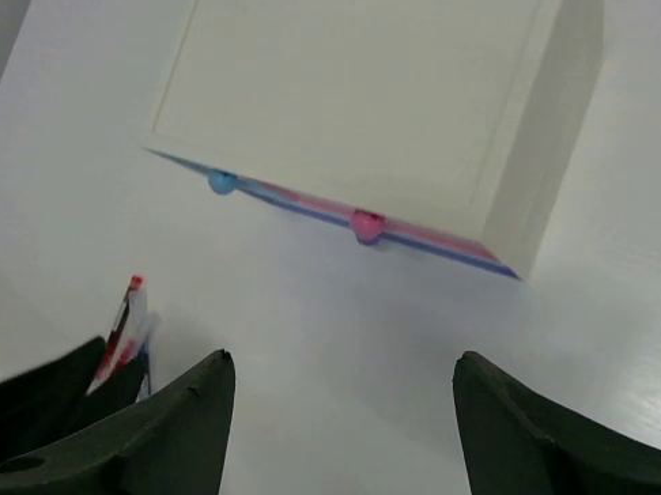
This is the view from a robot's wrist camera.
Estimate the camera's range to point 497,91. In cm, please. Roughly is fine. approximately 25 centimetres
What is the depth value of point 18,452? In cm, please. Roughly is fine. approximately 31 centimetres
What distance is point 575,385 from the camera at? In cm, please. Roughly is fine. approximately 35 centimetres
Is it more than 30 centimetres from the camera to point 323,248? yes
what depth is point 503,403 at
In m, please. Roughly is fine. approximately 0.10 metres
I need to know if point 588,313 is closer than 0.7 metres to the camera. yes
